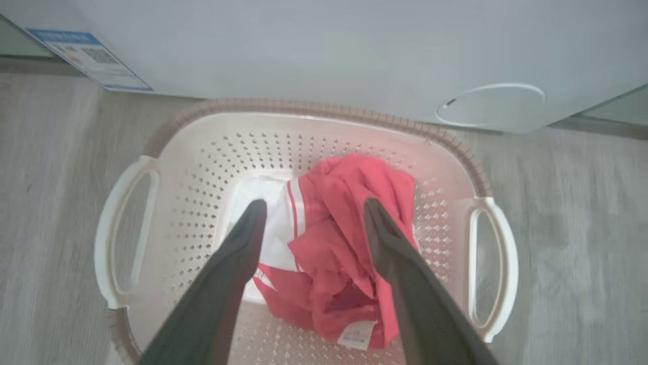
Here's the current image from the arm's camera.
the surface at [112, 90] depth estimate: 35 cm
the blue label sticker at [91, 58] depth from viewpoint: 26 cm
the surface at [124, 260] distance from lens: 27 cm
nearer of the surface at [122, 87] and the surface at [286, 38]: The surface at [286, 38]
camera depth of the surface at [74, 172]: 33 cm
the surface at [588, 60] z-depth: 22 cm
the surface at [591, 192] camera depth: 46 cm
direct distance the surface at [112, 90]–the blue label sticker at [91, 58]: 9 cm
